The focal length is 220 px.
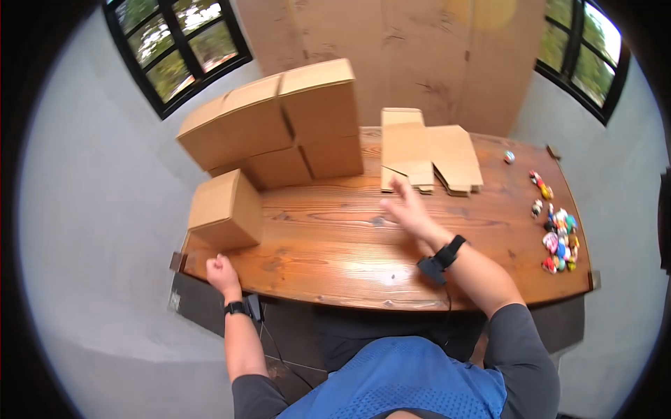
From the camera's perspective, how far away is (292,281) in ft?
1.633

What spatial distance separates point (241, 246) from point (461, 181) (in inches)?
24.97

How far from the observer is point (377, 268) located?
486mm

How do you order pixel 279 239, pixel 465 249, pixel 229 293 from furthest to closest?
1. pixel 279 239
2. pixel 229 293
3. pixel 465 249

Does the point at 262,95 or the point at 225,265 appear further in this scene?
the point at 225,265

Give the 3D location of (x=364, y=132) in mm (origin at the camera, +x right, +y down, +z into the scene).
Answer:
(54, -308, 707)

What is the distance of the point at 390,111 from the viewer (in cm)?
73.8

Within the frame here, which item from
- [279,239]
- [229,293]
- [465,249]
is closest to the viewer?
[465,249]

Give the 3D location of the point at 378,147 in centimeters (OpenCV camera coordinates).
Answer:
(9.5, -23.6, 66.3)

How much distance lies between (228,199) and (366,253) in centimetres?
35.3

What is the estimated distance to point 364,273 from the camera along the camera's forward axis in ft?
1.578

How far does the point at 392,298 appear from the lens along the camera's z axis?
44.6cm

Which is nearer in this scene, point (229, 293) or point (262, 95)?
point (262, 95)

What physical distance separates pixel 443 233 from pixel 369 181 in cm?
30.6

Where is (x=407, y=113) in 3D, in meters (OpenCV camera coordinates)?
(0.221, -0.403, 0.716)

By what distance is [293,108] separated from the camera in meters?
0.411

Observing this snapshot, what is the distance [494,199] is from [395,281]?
376 mm

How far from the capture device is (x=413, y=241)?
50.9cm

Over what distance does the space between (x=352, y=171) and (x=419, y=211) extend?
0.270 meters

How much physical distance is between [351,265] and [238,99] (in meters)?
0.478

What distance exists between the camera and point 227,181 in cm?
46.9

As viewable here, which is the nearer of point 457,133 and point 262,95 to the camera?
point 262,95

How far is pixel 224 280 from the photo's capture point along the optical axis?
452mm
